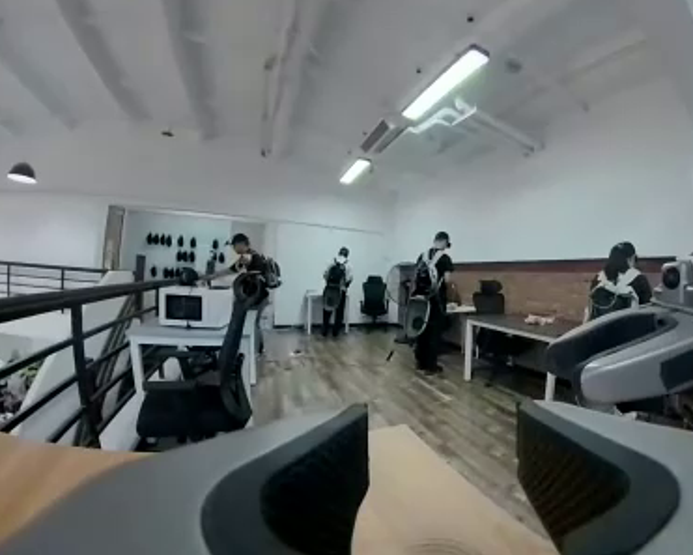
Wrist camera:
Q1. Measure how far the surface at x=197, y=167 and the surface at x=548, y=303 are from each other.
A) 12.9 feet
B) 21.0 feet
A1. B

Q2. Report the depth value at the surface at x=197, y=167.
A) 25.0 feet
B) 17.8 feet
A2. B

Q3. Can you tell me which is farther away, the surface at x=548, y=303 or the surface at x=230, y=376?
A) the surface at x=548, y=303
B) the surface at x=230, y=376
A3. A

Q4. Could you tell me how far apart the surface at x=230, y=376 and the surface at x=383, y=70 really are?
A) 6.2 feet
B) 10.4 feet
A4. B

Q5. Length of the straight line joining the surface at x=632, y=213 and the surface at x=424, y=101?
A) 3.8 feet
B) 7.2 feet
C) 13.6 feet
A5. B

